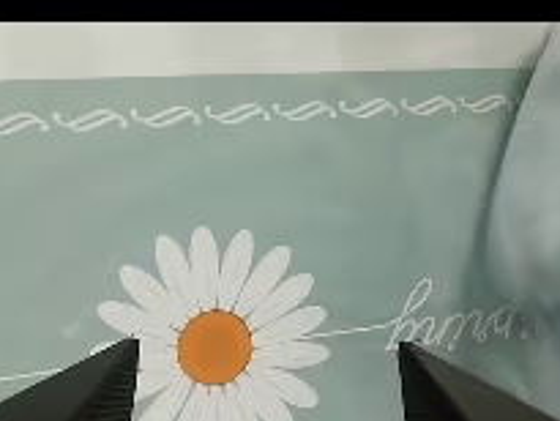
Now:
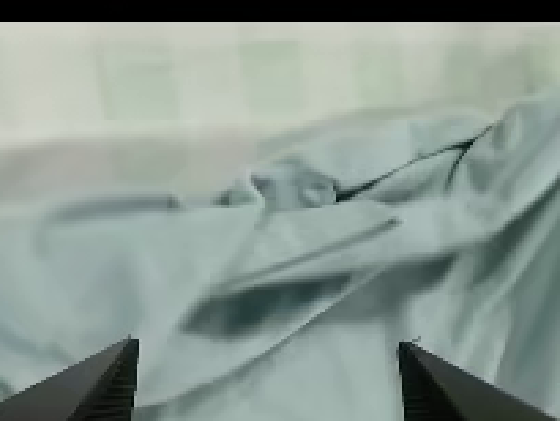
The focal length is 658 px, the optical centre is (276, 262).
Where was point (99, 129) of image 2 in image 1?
out of view
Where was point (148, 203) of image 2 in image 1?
out of view
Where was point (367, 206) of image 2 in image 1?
out of view
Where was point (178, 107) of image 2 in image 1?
out of view
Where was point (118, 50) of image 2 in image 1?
out of view
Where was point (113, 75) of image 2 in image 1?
out of view
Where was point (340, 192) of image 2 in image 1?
out of view
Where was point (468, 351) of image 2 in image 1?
out of view
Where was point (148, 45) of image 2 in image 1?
out of view
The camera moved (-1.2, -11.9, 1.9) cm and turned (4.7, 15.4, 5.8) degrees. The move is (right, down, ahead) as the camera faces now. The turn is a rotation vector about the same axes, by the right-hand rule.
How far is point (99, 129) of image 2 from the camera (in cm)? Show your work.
In image 1: out of view, so can't triangulate
Depth by eye: about 31.3 cm
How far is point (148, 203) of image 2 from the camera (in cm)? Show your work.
In image 1: out of view, so can't triangulate
Depth by eye: about 32.3 cm
